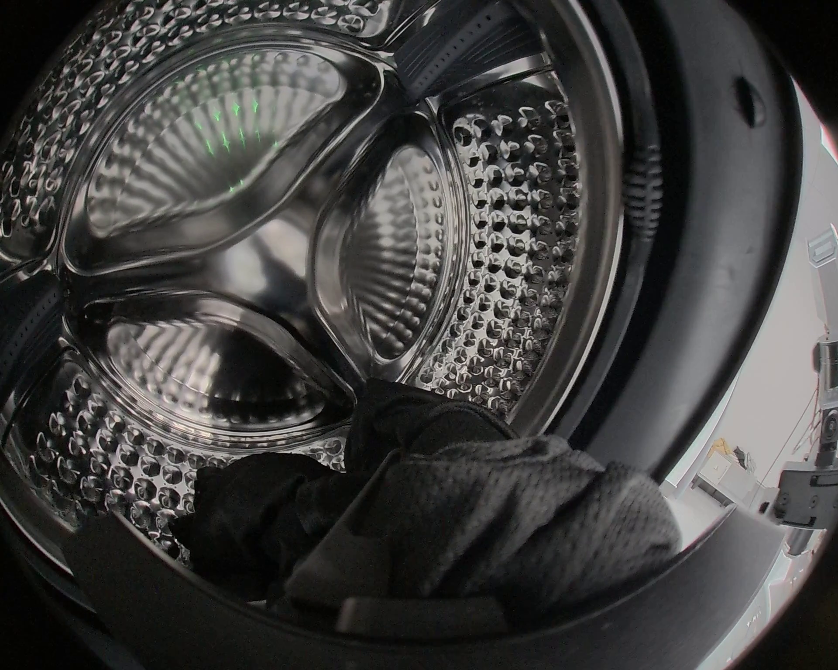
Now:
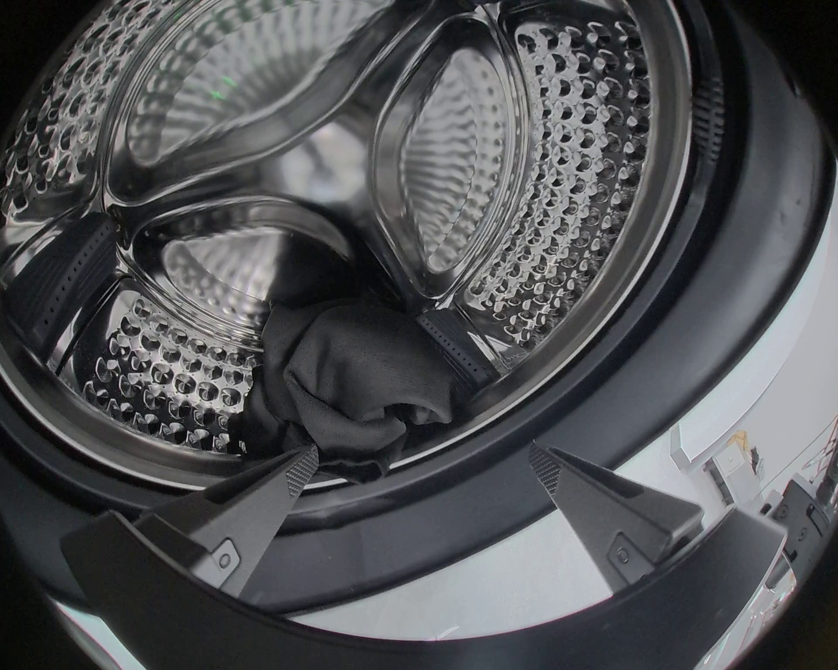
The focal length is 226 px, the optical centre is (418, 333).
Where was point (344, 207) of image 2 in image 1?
[285, 303]
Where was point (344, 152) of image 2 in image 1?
[288, 246]
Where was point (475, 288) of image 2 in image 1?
[425, 376]
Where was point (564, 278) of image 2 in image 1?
[511, 359]
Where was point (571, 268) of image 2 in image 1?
[516, 349]
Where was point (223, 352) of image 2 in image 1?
[160, 446]
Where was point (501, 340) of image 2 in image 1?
hidden
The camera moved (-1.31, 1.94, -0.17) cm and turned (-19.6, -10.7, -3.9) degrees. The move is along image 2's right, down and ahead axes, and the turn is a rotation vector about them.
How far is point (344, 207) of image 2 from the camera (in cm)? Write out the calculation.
Same point in image 1: (285, 303)
Lens distortion: too large to triangulate
Depth ≈ 19.9 cm
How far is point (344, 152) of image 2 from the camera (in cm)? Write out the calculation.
Same point in image 1: (288, 246)
Lens distortion: too large to triangulate
Depth ≈ 16.0 cm
